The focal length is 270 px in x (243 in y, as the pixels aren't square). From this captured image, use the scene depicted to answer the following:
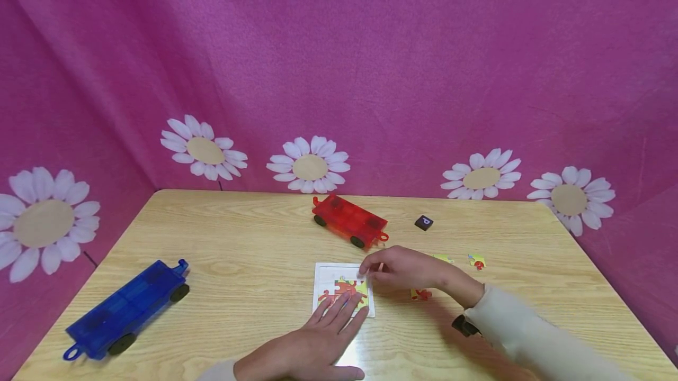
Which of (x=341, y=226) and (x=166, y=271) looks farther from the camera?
(x=341, y=226)

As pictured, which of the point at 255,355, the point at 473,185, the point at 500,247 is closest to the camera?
the point at 255,355

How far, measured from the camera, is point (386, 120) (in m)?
0.511

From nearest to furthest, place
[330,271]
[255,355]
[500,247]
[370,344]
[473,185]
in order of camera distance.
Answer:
[255,355] → [370,344] → [330,271] → [500,247] → [473,185]

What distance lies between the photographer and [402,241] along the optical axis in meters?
0.581

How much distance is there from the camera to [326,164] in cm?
59.9

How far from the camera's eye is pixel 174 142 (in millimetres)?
558

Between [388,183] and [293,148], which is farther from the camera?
[388,183]

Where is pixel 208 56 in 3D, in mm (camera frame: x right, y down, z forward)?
(-186, -220, 390)

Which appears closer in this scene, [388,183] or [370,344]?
[370,344]

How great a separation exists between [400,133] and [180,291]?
1.712ft

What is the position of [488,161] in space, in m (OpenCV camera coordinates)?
(0.332, -0.070, 0.574)

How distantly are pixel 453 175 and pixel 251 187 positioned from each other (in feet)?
1.596

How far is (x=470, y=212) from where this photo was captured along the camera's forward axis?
64.3cm

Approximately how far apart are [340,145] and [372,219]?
0.188 m

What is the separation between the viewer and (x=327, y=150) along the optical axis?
1.869 feet

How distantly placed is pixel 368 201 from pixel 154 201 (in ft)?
1.690

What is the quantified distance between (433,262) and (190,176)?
570 mm

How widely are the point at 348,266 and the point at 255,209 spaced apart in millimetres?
268

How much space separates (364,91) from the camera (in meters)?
0.469

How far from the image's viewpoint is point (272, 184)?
2.110ft

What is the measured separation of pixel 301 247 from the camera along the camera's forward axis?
0.555 meters

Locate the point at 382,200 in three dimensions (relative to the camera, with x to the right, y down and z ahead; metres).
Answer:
(0.118, 0.027, 0.664)
